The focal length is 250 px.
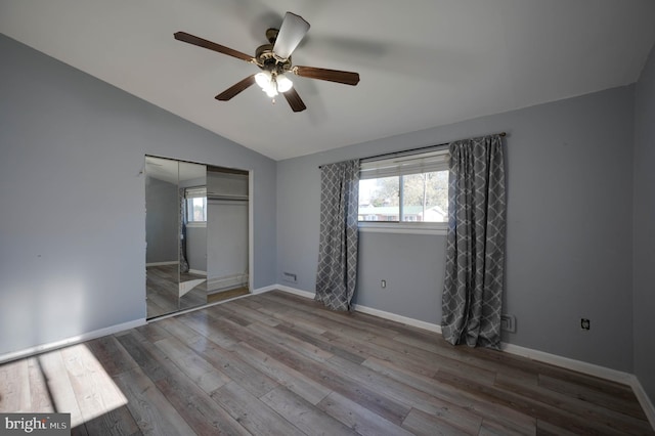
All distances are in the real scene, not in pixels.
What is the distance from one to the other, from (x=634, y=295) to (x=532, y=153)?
1360 mm

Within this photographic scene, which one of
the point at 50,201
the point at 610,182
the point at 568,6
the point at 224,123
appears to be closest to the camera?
the point at 568,6

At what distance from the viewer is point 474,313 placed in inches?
100

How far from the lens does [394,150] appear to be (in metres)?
3.21

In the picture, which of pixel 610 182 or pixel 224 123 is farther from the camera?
pixel 224 123

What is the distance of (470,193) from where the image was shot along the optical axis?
8.53 ft

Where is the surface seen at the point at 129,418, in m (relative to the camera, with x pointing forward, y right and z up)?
(1.64, -1.30, -1.31)

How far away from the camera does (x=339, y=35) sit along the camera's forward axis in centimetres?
187

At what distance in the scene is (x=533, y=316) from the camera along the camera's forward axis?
2.33 meters

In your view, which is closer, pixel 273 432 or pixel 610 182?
pixel 273 432

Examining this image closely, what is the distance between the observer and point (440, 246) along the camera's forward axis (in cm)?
286

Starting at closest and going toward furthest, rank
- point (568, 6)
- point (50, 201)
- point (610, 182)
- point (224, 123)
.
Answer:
point (568, 6) → point (610, 182) → point (50, 201) → point (224, 123)

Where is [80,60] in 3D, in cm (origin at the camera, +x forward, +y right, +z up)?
(251, -248, 158)

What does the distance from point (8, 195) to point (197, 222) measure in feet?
5.75

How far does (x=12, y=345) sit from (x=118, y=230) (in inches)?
50.5

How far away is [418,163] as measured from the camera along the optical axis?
3.06 metres

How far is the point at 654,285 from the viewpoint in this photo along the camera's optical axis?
1.63 m

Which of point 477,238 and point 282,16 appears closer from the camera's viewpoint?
point 282,16

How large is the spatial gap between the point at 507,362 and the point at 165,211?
4194 mm

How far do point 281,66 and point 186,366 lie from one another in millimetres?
2612

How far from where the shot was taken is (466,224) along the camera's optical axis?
2.59m

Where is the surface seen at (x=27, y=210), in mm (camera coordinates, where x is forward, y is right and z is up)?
(2389, -2878, 74)

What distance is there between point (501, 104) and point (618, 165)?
3.34ft
